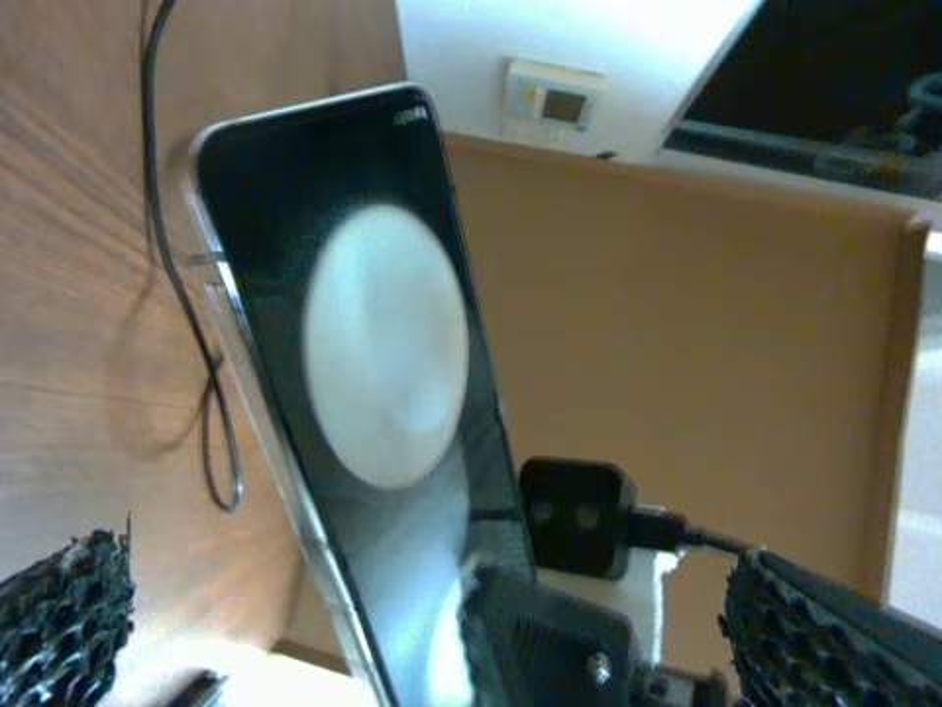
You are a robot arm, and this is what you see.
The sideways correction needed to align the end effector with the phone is 19 mm left.
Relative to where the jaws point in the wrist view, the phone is 47 mm up.
